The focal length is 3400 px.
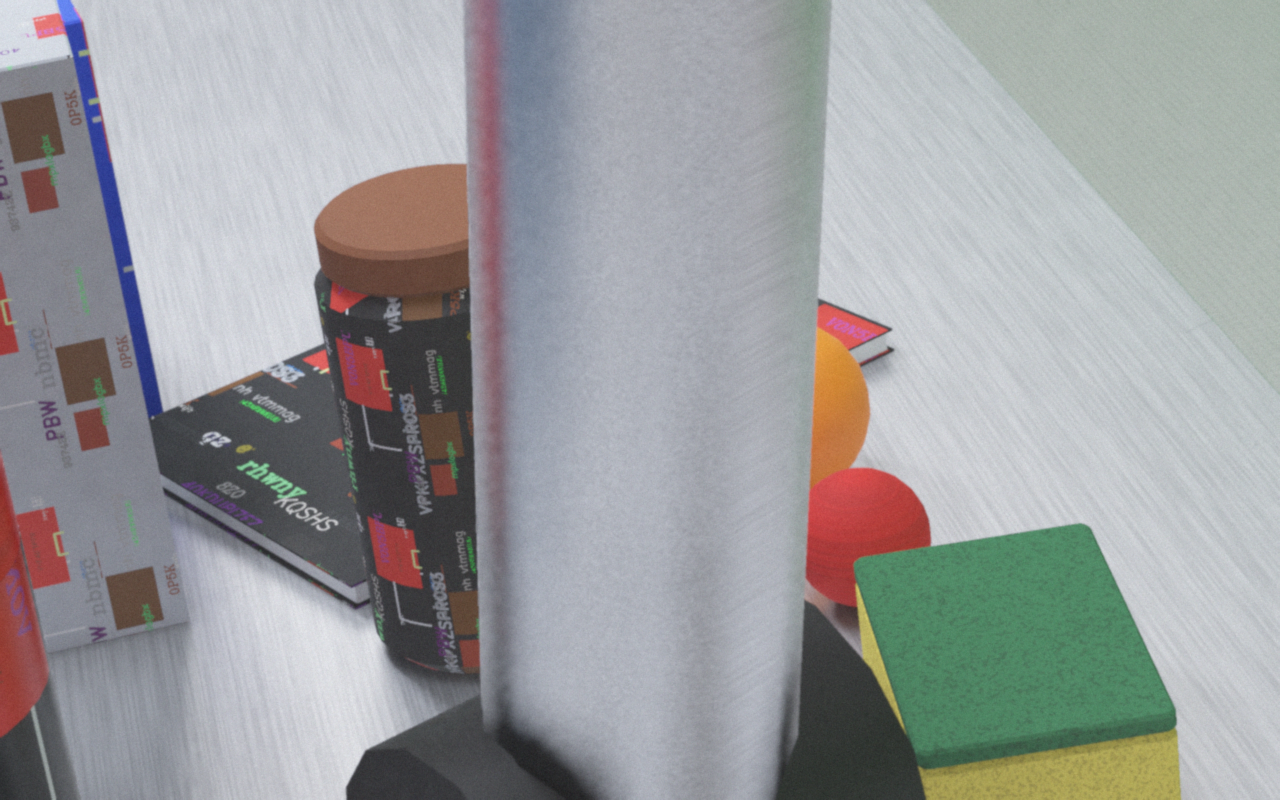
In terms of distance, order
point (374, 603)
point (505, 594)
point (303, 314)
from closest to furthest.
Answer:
1. point (505, 594)
2. point (374, 603)
3. point (303, 314)

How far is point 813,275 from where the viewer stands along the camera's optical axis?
2.188ft

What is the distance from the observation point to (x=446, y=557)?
1.017 metres

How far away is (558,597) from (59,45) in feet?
1.272

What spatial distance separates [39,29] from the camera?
1026 mm

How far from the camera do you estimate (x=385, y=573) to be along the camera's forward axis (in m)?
1.032

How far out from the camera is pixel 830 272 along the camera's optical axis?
1268 mm

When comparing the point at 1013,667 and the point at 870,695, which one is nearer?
the point at 870,695

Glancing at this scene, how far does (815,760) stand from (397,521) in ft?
0.978

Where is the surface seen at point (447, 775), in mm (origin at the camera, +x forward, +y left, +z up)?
(721, 41, -80)

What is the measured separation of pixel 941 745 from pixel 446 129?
1.965 ft

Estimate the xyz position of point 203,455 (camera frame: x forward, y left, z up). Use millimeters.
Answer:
(1175, 151, -19)

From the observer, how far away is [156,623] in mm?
1088

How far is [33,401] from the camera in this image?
3.430ft

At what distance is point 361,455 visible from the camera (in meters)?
1.015

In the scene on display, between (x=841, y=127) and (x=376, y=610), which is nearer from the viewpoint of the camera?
(x=376, y=610)
